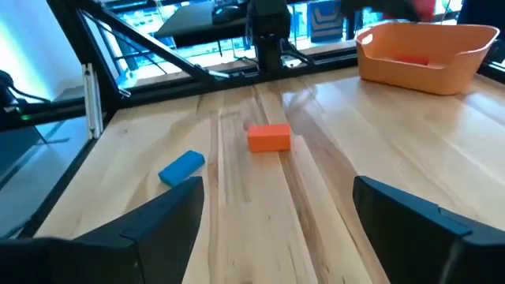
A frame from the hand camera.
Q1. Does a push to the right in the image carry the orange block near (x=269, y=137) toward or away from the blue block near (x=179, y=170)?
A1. Away from

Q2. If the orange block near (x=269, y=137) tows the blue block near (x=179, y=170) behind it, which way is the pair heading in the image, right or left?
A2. Right

